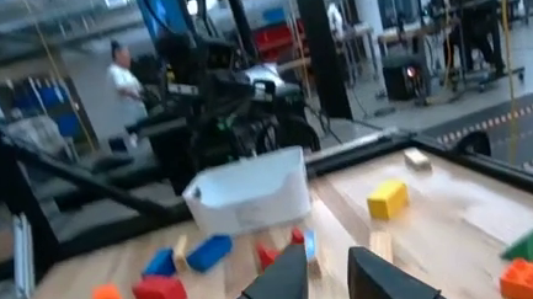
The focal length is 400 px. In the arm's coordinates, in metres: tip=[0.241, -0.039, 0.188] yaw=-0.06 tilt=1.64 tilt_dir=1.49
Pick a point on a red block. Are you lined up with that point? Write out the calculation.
Red block: pixel (159, 293)
Where the gripper would land if it went straight down: below the picture
Error right in the picture: about -0.215 m
Error up in the picture: about 0.314 m
Picture right, in the arm's axes = (cos(yaw), sin(yaw)) = (cos(-0.06), sin(-0.06)) = (0.998, -0.060)
Picture up, in the arm's axes = (-sin(yaw), cos(yaw)) = (0.060, 0.998)
Move = error right * picture right + error up * picture up = -0.215 * (0.998, -0.060) + 0.314 * (0.060, 0.998) = (-0.196, 0.326) m
Goal = tip + move = (0.241, -0.039) + (-0.196, 0.326) = (0.045, 0.287) m
Length of the move = sqrt((-0.196)^2 + 0.326^2) = 0.380 m
Lined up (within 0.02 m)? 0.380 >= 0.02, so no
